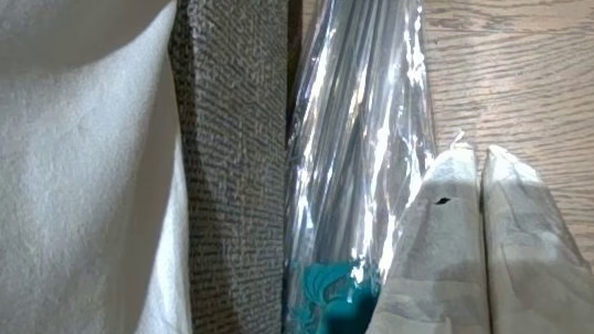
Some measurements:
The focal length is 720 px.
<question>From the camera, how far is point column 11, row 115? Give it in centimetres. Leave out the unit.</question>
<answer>19.5</answer>
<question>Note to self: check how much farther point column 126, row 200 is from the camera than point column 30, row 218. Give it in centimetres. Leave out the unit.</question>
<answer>4.2</answer>
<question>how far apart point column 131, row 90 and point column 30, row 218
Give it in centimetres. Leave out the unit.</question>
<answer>6.2</answer>
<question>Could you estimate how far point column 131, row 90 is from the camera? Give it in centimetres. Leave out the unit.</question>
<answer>23.9</answer>
